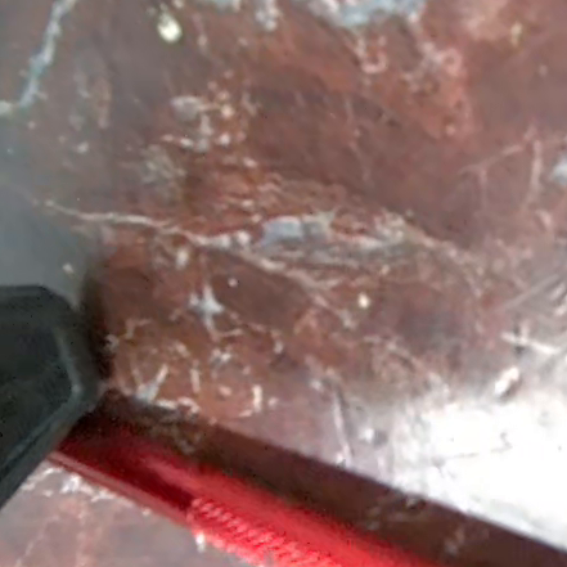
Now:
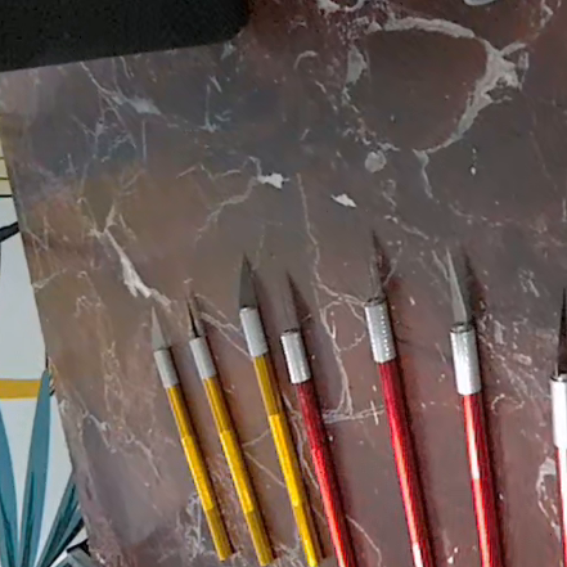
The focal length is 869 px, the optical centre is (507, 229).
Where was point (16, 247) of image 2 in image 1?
out of view
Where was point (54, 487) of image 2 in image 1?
out of view
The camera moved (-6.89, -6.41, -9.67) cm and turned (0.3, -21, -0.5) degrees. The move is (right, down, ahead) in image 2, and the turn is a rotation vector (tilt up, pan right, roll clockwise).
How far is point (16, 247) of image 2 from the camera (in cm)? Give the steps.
In image 1: out of view, so can't triangulate
Estimated depth: about 73.0 cm
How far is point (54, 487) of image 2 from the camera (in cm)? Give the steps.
In image 1: out of view, so can't triangulate
Estimated depth: about 75.9 cm
